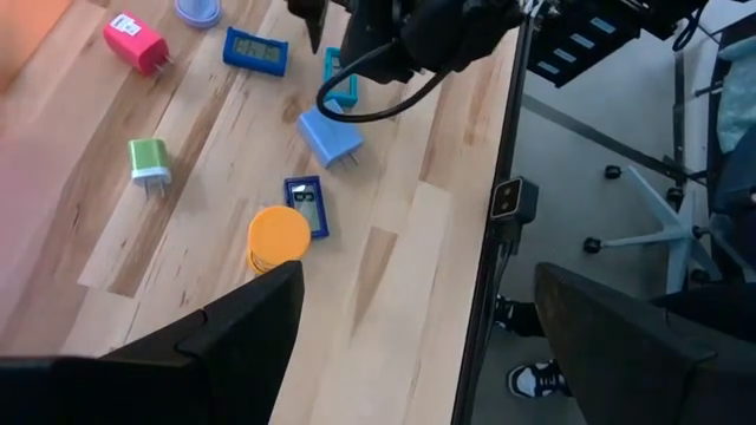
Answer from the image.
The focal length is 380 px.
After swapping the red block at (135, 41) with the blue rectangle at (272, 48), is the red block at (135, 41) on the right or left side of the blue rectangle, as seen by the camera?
right

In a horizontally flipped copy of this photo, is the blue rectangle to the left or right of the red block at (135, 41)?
left

